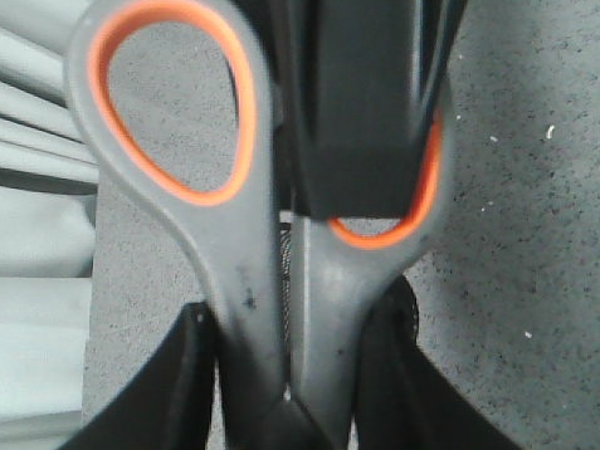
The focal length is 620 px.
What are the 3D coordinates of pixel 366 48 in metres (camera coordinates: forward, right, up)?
(0.090, 0.010, 0.026)

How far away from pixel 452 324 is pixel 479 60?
17.6cm

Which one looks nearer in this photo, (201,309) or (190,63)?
(201,309)

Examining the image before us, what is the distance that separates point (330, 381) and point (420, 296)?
0.303 meters

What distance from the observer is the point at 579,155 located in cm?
36.0

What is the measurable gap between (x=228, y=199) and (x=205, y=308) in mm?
21

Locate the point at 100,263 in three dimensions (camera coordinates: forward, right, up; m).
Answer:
(0.632, -0.203, -0.038)

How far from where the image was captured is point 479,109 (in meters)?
0.406

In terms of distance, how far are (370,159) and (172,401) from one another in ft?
0.147

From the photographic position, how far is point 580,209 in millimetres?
353

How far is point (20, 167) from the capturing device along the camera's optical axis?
637 millimetres

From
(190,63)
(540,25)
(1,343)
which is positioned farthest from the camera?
(190,63)

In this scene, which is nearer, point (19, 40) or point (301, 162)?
point (301, 162)

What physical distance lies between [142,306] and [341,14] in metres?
0.517

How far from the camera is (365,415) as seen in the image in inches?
4.10

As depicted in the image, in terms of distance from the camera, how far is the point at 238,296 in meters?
0.102

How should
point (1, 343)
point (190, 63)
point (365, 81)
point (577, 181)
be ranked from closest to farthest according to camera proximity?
point (365, 81) → point (577, 181) → point (1, 343) → point (190, 63)

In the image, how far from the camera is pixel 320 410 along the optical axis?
10.7 cm

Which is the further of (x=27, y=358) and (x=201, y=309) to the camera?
(x=27, y=358)

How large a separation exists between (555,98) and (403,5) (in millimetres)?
321

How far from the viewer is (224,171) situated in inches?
21.85

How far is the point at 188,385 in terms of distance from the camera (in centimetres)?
8.5

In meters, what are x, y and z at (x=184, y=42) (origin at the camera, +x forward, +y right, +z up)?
(0.648, -0.124, 0.195)
